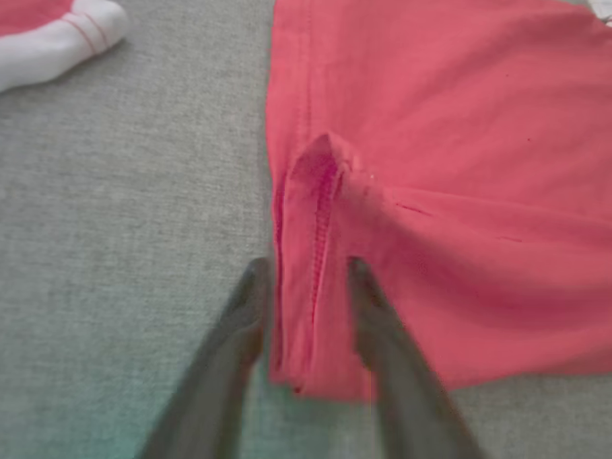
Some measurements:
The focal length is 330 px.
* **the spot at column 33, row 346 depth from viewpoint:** 8.5 cm
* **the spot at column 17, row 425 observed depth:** 7.8 cm
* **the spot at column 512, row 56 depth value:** 19.6 cm
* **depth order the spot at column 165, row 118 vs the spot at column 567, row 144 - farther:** the spot at column 567, row 144
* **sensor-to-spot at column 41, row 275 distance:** 9.1 cm
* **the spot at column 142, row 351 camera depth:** 9.1 cm
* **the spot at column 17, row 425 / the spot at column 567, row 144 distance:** 25.8 cm
